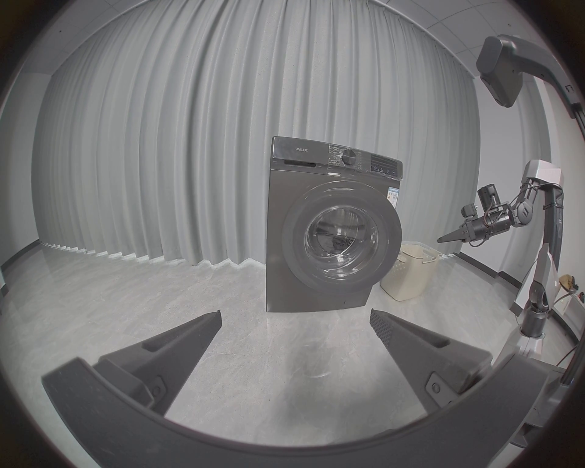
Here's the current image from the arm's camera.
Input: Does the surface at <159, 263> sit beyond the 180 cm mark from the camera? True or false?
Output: False.
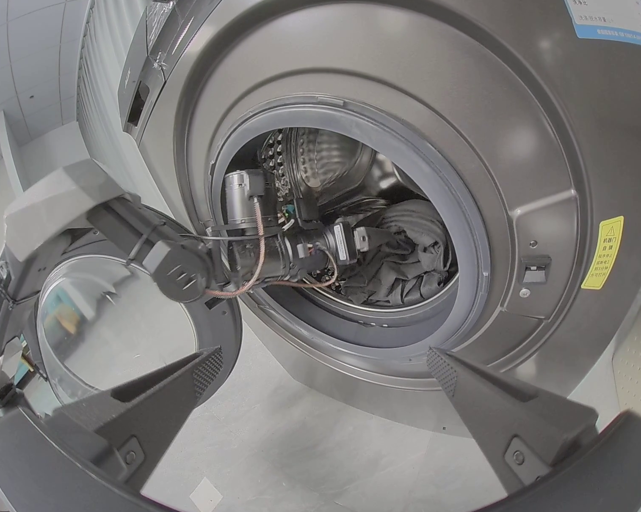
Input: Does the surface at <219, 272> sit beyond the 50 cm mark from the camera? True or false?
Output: False.
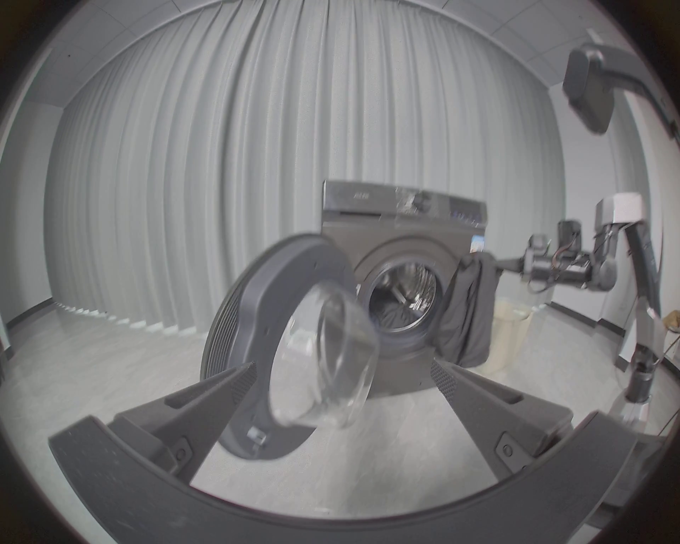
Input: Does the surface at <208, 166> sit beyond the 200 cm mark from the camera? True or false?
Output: False.
